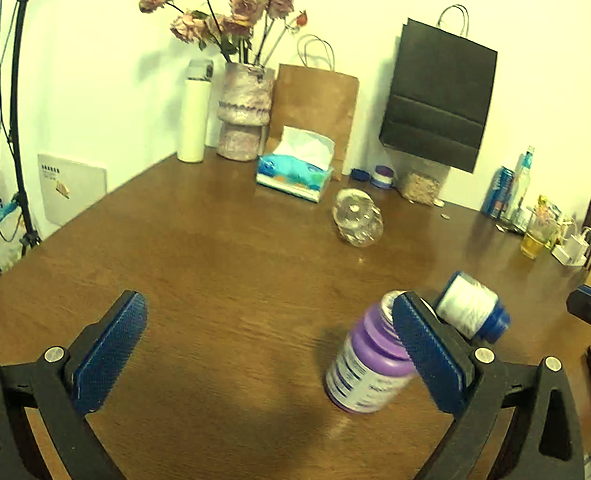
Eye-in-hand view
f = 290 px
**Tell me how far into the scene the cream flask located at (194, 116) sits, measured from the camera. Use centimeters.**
56.3 centimeters

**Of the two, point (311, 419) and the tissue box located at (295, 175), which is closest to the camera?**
Point (311, 419)

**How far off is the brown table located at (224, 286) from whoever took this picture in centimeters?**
31.1 centimeters

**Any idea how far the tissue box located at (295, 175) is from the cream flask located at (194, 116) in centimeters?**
26.0 centimeters

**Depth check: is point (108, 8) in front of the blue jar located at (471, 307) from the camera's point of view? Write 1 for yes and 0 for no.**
0

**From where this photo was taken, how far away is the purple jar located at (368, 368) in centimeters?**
18.2 centimeters

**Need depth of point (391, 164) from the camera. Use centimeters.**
77.2 centimeters

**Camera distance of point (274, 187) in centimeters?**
57.2 centimeters

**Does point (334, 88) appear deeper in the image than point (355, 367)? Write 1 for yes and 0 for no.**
1

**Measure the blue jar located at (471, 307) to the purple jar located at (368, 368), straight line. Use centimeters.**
19.1 centimeters

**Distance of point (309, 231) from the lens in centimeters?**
45.9 centimeters

